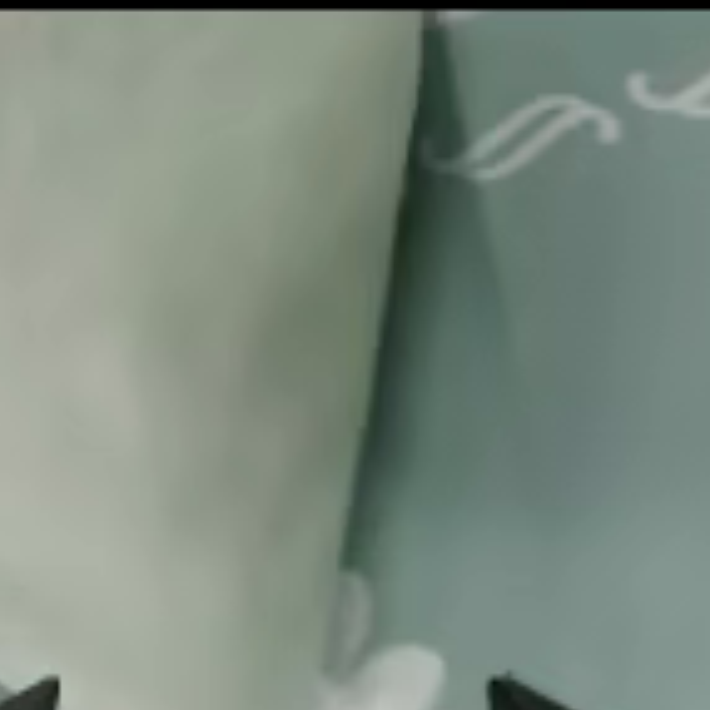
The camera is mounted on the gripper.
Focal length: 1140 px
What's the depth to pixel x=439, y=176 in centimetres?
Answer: About 19.2 centimetres
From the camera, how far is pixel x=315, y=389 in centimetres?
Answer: About 20.2 centimetres
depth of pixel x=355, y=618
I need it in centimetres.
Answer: About 22.2 centimetres
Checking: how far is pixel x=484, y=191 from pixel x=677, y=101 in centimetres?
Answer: About 3.2 centimetres
